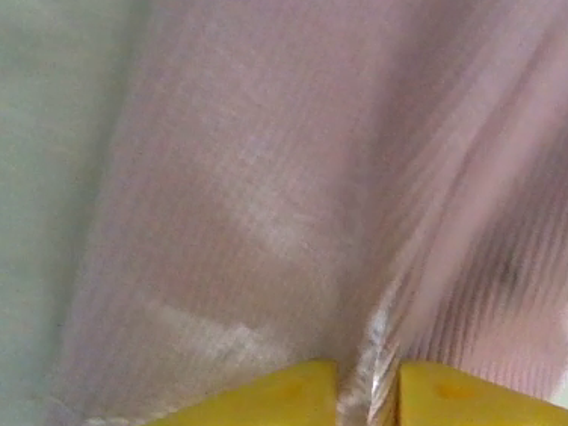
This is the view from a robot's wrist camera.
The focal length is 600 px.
**Question:** Relative to the claw's center line in the wrist camera, how far up or down is the pink cloth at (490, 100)? Round it.
**Answer:** up 2 in

**Question:** With respect to the gripper, is the pink cloth located on the left or on the right?
**Answer:** right

